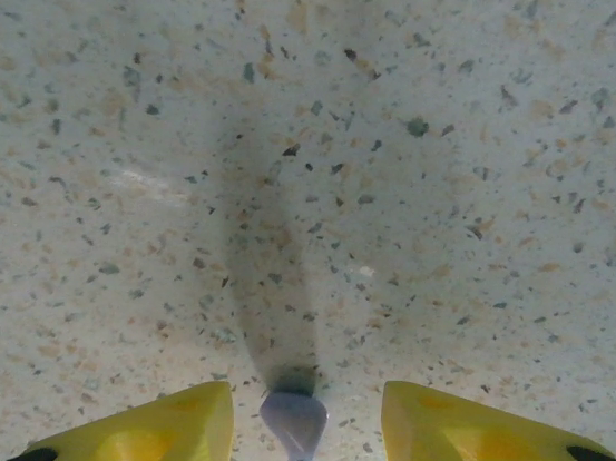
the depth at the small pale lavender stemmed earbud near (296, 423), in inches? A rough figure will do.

4 in.

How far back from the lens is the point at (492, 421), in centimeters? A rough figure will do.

7 cm.

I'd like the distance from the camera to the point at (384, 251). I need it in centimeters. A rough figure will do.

9 cm.

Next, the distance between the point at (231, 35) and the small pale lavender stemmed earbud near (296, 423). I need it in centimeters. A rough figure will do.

8 cm.

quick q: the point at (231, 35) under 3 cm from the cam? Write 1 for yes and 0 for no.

0

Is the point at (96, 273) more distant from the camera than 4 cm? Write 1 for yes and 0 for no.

1

